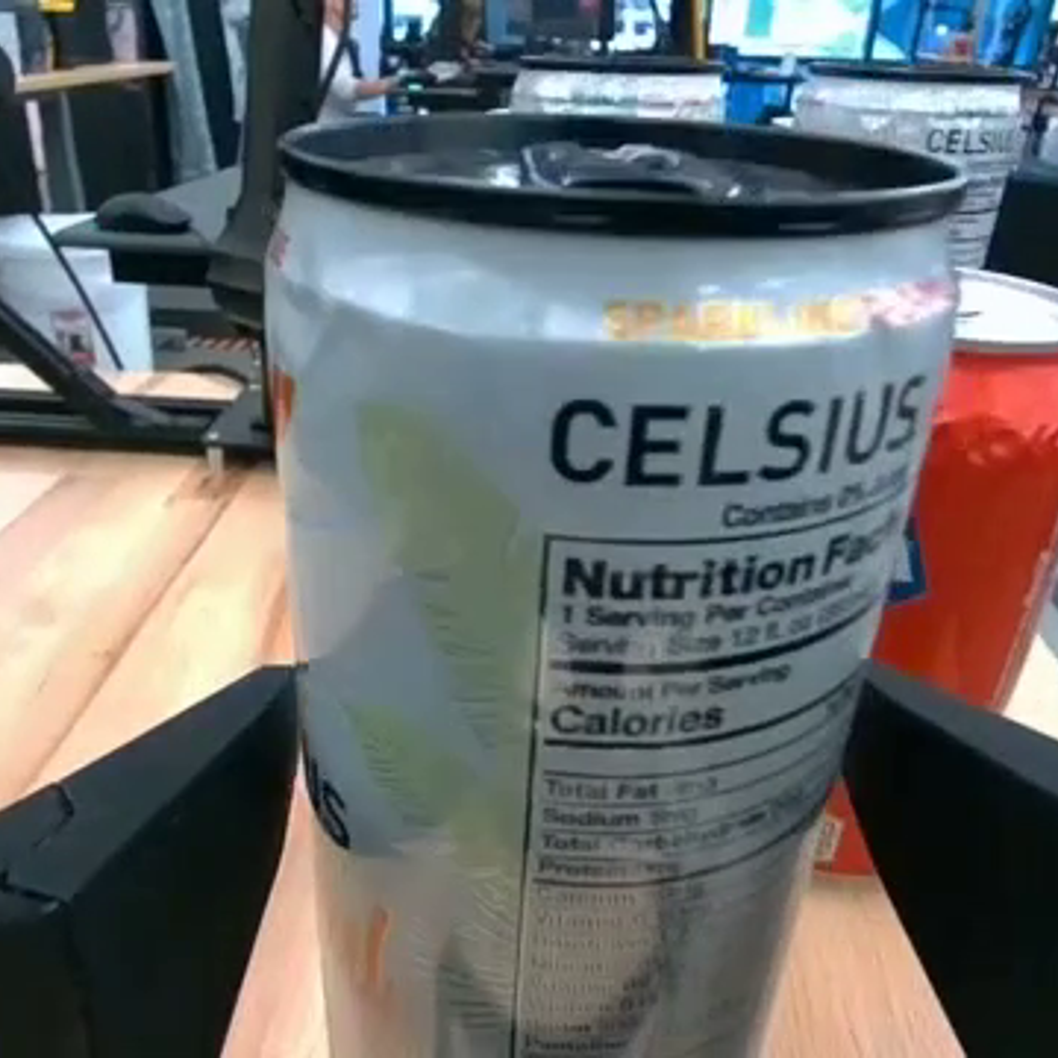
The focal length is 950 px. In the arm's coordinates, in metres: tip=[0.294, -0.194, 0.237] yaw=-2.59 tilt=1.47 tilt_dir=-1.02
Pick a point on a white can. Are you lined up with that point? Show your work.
White can: at (624, 86)
Going straight down, the gripper lands: below the picture
Gap right in the picture: about 0.017 m
Gap up in the picture: about 0.162 m
Picture right, in the arm's axes = (cos(yaw), sin(yaw)) = (cos(-2.59), sin(-2.59)) = (-0.852, -0.524)
Picture up, in the arm's axes = (-sin(yaw), cos(yaw)) = (0.524, -0.852)
Move = gap right * picture right + gap up * picture up = 0.017 * (-0.852, -0.524) + 0.162 * (0.524, -0.852) = (0.070, -0.147) m
Target = tip + move = (0.294, -0.194) + (0.070, -0.147) = (0.364, -0.341) m
Length of the move = sqrt(0.070^2 + (-0.147)^2) = 0.163 m
Lined up (within 0.02 m)? 0.163 >= 0.02, so no
